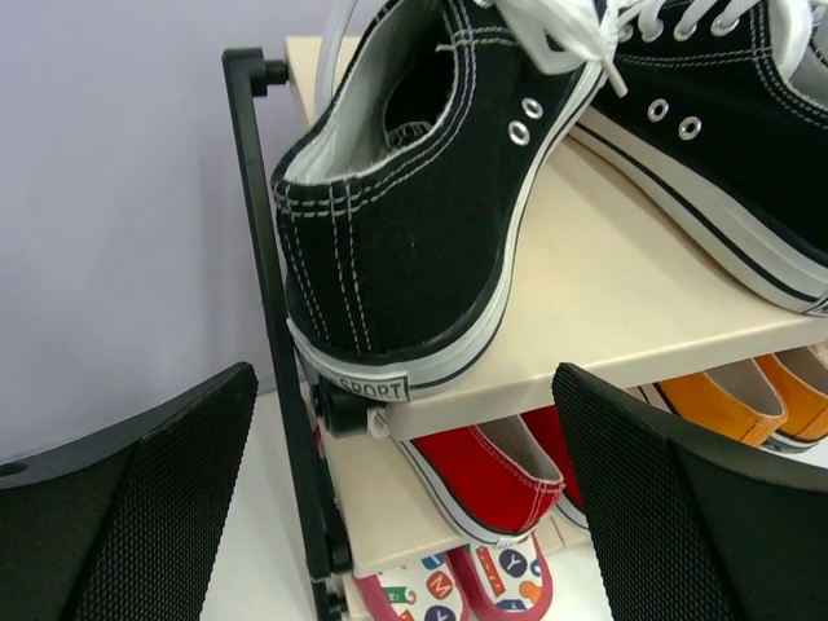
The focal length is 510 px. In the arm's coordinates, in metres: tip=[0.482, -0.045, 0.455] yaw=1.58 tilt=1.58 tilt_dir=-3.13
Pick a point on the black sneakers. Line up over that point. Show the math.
Black sneakers: at (388, 245)
Spot straight below the gripper: (403, 375)
Error right in the image ≈ -0.008 m
Error up in the image ≈ 0.004 m
Image right, in the arm's axes = (cos(yaw), sin(yaw)) = (cos(1.58), sin(1.58)) = (-0.009, 1.000)
Image up, in the arm's axes = (-sin(yaw), cos(yaw)) = (-1.000, -0.009)
Move = error right × image right + error up × image up = -0.008 × (-0.009, 1.000) + 0.004 × (-1.000, -0.009) = (-0.004, -0.008) m
Target = tip + move = (0.482, -0.045) + (-0.004, -0.008) = (0.478, -0.053) m
Length of the move = √((-0.004)² + (-0.008)²) = 0.009 m
Lined up already (within 0.02 m)? 0.009 < 0.02, so yes
